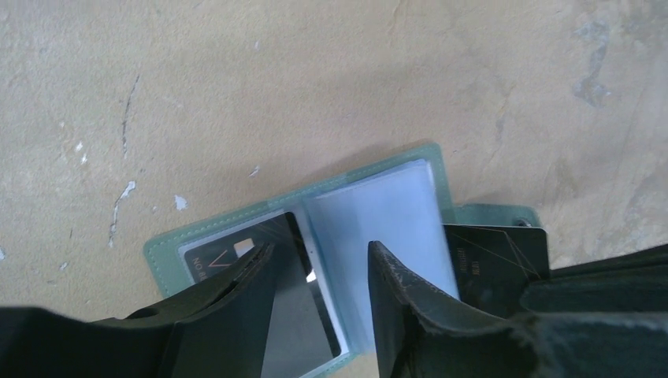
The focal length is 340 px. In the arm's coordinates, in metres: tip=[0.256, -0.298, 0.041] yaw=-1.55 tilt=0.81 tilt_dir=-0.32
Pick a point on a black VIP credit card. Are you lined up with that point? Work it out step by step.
Black VIP credit card: at (497, 253)
Spot straight below the gripper: (308, 238)
Error right in the picture ≈ 0.086 m
Error up in the picture ≈ -0.006 m
Picture right, in the arm's axes = (cos(yaw), sin(yaw)) = (cos(-1.55), sin(-1.55)) = (0.021, -1.000)
Picture up, in the arm's axes = (-sin(yaw), cos(yaw)) = (1.000, 0.021)
Move = error right × picture right + error up × picture up = 0.086 × (0.021, -1.000) + (-0.006) × (1.000, 0.021) = (-0.004, -0.086) m
New position = tip + move = (0.256, -0.298) + (-0.004, -0.086) = (0.252, -0.384) m
Length of the move = √((-0.004)² + (-0.086)²) = 0.086 m
Lined up (within 0.02 m)? 0.086 ≥ 0.02, so no
